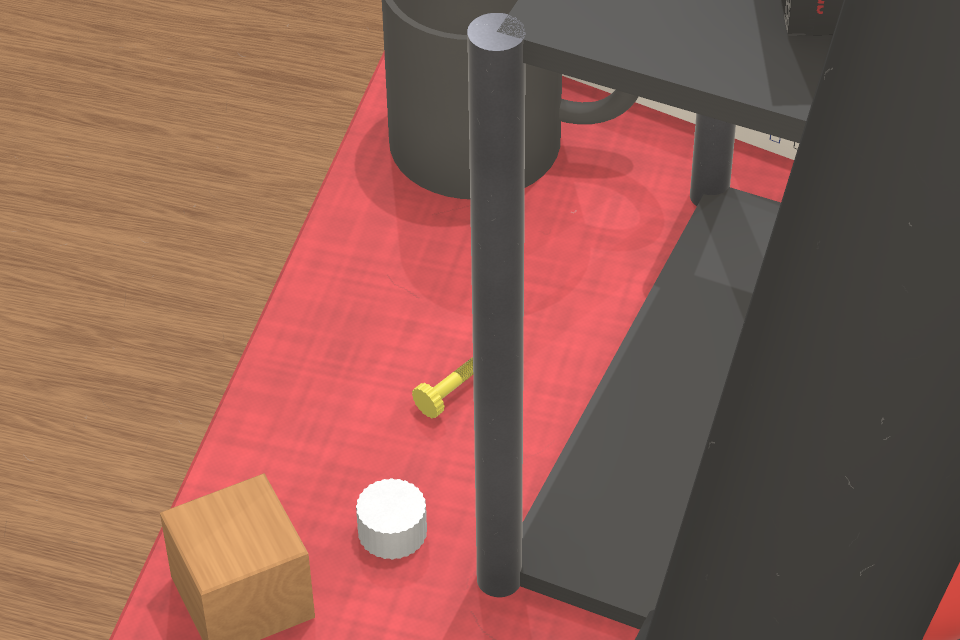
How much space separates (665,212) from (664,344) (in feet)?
0.281

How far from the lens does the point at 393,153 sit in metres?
1.036

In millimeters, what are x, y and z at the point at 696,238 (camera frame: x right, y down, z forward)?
(92, -35, 993)

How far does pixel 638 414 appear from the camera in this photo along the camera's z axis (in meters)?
0.927

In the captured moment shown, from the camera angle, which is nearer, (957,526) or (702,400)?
(957,526)

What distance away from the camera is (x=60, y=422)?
1.969 metres

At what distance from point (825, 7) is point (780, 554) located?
21.8cm

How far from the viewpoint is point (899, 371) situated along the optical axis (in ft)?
1.490

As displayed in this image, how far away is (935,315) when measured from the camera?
44.0cm

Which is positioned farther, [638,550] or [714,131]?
[714,131]

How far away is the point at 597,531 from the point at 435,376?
107 mm

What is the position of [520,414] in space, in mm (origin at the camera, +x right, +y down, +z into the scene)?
(14, 33, 808)

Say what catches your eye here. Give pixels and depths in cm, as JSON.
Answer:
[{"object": "cube", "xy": [239, 562], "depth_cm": 84.0}]

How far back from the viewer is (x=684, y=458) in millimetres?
912

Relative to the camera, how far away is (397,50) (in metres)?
0.981

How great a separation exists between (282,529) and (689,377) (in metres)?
0.188

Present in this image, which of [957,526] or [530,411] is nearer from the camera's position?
[957,526]

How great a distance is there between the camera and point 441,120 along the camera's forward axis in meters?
0.992
